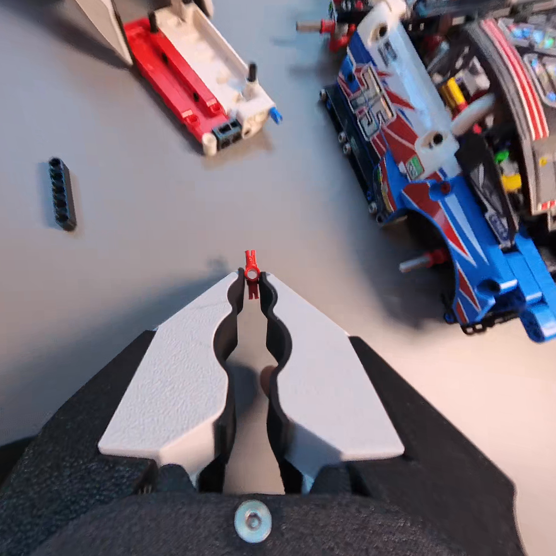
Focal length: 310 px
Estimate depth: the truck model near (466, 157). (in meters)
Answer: ~0.143 meters.
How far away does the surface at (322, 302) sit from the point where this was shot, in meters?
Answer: ~0.171 meters.
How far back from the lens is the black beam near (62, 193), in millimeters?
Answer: ~159 millimeters.
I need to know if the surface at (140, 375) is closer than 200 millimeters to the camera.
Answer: Yes.
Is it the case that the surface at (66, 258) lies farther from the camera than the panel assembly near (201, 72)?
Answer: No.
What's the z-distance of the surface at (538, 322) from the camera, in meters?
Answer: ~0.134 meters.
